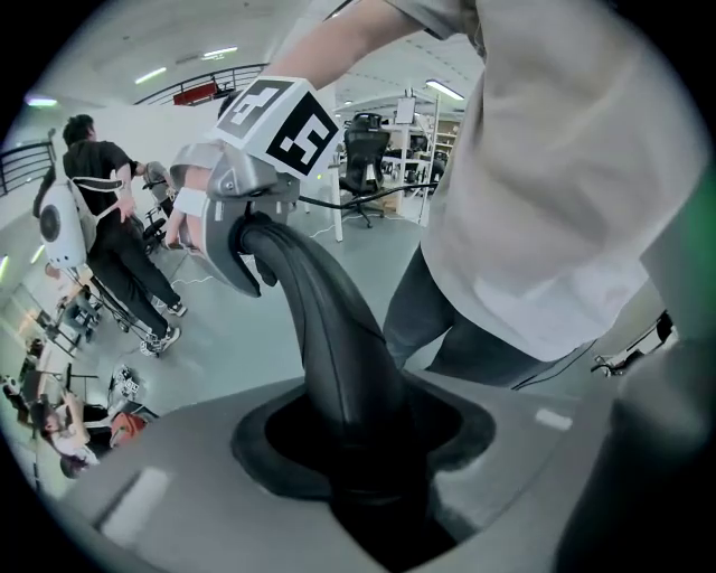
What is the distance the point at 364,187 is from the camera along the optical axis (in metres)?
1.645

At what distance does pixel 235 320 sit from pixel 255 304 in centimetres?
18.8

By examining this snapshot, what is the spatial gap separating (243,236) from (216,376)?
3.820 ft

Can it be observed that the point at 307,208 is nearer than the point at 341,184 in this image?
No

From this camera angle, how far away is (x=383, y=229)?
6.259 feet

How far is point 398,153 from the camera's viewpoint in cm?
183.8

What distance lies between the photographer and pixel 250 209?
137mm

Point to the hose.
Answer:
[336, 346]

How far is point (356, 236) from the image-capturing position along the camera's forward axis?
1794mm

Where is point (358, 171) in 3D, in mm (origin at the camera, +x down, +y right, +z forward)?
(-1193, -34, 1546)

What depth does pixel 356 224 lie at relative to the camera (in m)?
2.008

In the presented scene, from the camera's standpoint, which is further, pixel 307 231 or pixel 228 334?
pixel 307 231

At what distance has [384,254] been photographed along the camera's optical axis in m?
1.564

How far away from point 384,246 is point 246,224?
1.601m

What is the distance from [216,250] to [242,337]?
1.153 m

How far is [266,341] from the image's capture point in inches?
37.90

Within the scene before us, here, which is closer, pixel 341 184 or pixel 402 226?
pixel 341 184

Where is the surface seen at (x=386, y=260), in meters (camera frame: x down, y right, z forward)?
(-0.250, 0.222, 1.505)
